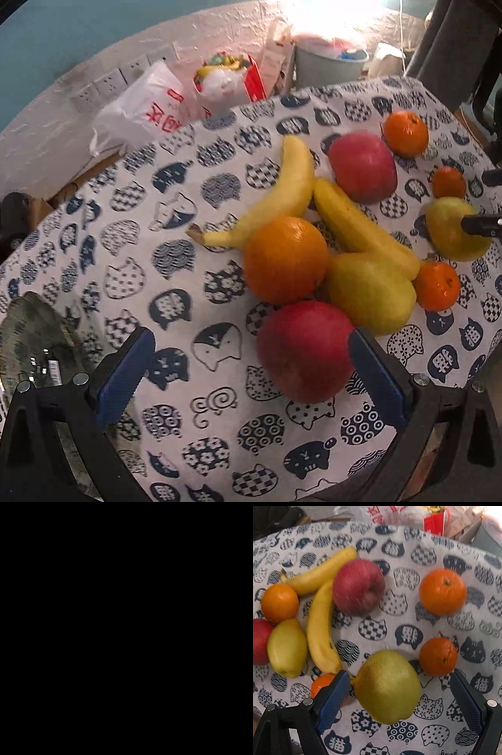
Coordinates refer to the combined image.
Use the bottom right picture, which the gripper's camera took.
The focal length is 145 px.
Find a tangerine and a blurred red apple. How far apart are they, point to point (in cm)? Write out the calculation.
Tangerine: pixel (438, 657), depth ≈ 15.4 cm
Blurred red apple: pixel (358, 588), depth ≈ 14.7 cm
Difference in the image plane ≈ 11.5 cm
Depth difference = 15.4 − 14.7 = 0.7 cm
Straight-line distance = √(difference in the image plane² + depth difference²) = √(11.5² + 0.7²) = 11.5 cm
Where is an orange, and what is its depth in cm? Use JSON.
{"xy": [442, 591], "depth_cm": 16.0}
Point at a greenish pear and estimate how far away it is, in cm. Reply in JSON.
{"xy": [387, 687], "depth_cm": 12.5}
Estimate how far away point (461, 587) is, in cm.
15.8
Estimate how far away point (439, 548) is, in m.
0.196
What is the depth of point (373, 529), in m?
0.206
